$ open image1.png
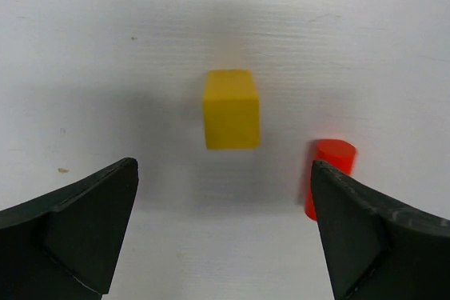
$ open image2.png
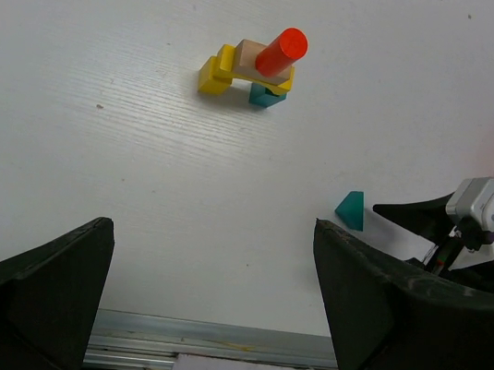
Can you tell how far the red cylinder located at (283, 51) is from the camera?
10.7 inches
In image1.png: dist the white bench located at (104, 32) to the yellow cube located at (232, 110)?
3.5 inches
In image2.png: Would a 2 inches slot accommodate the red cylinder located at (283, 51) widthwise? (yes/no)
Yes
